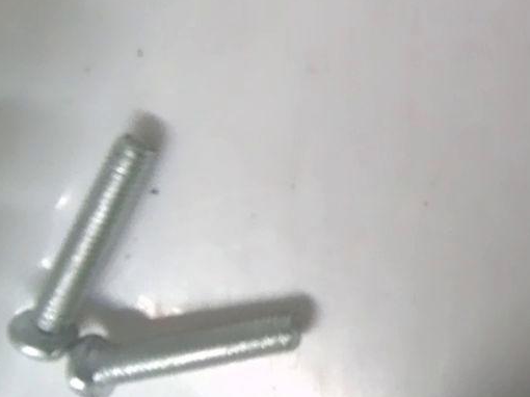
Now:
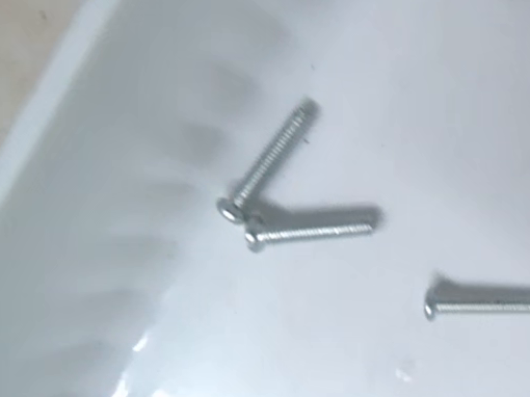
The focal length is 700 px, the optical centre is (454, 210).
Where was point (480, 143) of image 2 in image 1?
[473, 167]
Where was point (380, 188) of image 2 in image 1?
[305, 259]
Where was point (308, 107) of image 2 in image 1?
[143, 133]
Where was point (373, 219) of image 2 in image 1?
[296, 321]
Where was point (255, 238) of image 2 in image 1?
[87, 381]
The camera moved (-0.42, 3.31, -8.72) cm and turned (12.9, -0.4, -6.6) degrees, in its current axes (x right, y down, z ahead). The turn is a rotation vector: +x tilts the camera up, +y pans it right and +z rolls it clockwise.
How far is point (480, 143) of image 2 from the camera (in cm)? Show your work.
Match in image 1: (473, 167)
Lens distortion: small
With the camera's turn undone = (473, 167) rotated by (-12.9, 0.4, 6.6) degrees = (474, 328)
Disparity in y = 328 - 143 = 185 px
Pixels from centre = 328 - 210 = 118 px
Depth = (focal length * move down - pixels from centre * move ahead) / disparity = (700 * 3.31 - 118 * (-8.72)) / 185 = (2317 - (-1028.96)) / 185 = 3345.96 / 185 = 18.1 cm
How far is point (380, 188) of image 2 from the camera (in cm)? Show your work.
Match in image 1: (305, 259)
Lens distortion: small
With the camera's turn undone = (305, 259) rotated by (-12.9, 0.4, 6.6) degrees = (290, 404)
Disparity in y = 404 - 188 = 216 px
Pixels from centre = 404 - 210 = 194 px
Depth = (focal length * move down - pixels from centre * move ahead) / disparity = (700 * 3.31 - 194 * (-8.72)) / 216 = (2317 - (-1691.68)) / 216 = 4008.68 / 216 = 18.6 cm
